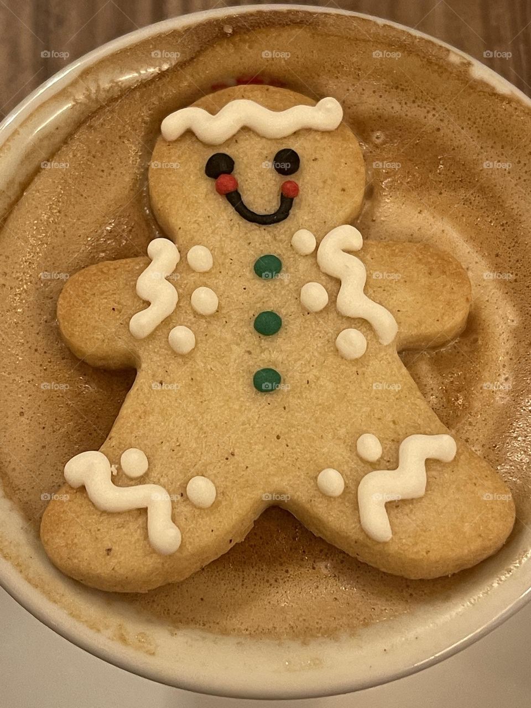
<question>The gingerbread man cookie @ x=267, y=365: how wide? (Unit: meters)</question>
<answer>0.068</answer>
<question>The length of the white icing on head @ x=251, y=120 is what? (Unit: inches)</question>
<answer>1.1</answer>
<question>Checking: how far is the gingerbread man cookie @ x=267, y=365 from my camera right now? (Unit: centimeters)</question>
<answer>14.0</answer>
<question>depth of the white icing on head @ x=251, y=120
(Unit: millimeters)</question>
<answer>150</answer>
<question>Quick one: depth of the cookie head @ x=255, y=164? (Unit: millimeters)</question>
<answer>150</answer>
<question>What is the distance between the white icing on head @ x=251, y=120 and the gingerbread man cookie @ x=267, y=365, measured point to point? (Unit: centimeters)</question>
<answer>4.0</answer>
